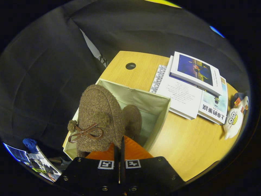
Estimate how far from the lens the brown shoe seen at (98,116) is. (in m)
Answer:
0.110 meters.
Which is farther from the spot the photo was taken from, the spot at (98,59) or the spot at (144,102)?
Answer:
The spot at (98,59).
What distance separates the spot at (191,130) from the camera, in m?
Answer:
0.267 meters.
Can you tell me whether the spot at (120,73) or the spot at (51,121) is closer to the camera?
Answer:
The spot at (120,73).
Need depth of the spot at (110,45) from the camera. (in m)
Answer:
0.567 meters.
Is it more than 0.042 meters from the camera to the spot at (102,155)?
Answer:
Yes.
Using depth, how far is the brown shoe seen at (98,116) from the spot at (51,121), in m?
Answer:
0.818 meters.
